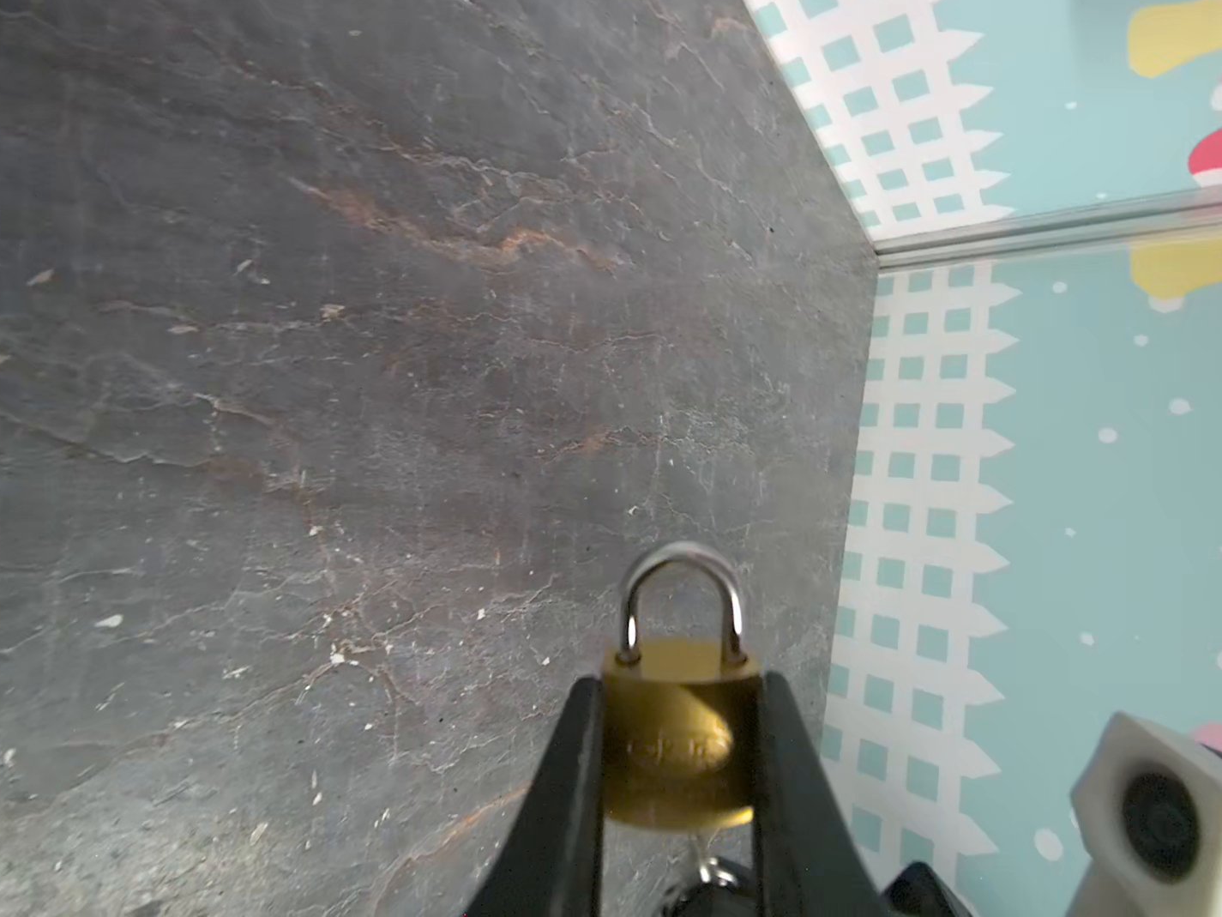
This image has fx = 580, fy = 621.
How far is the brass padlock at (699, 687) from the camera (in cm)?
8.6
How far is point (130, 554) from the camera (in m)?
0.18
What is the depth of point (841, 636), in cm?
66.6
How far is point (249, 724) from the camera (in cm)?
20.1
